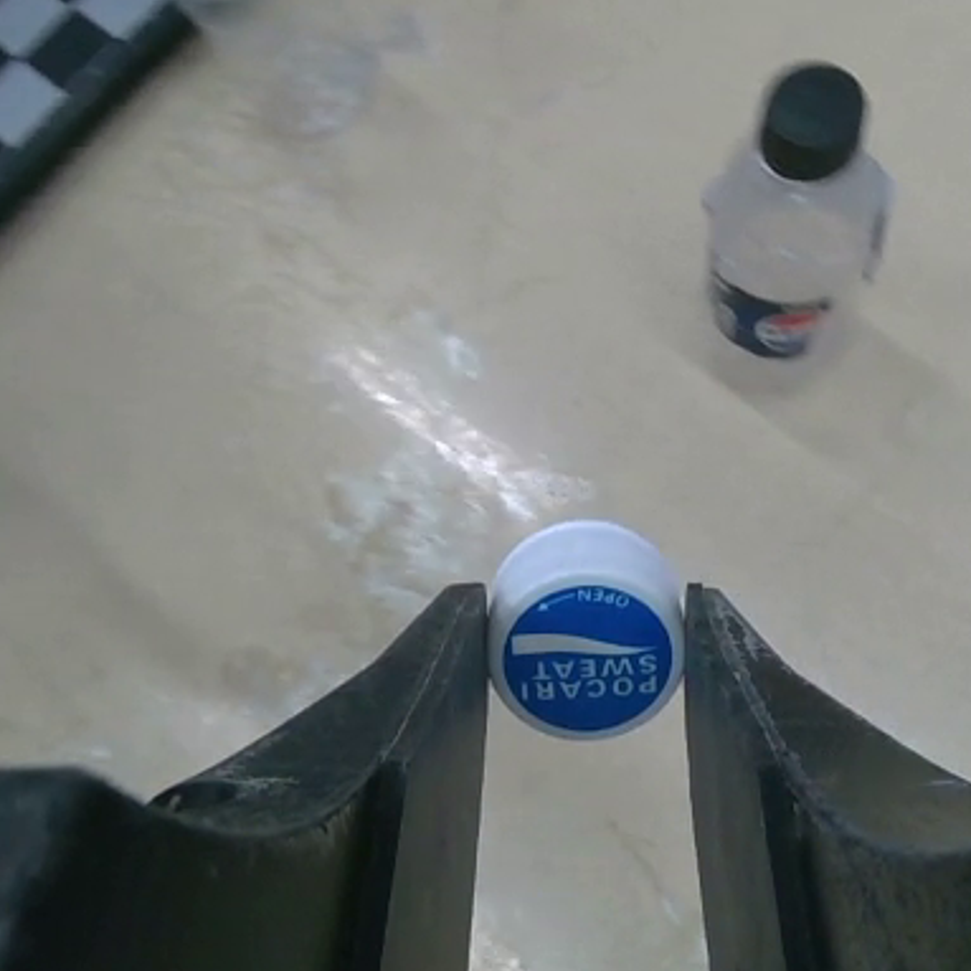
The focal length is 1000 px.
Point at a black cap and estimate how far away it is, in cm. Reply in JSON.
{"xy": [812, 117], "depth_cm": 28.0}
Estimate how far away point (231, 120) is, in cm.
48.1
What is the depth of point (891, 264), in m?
0.433
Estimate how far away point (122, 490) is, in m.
0.434
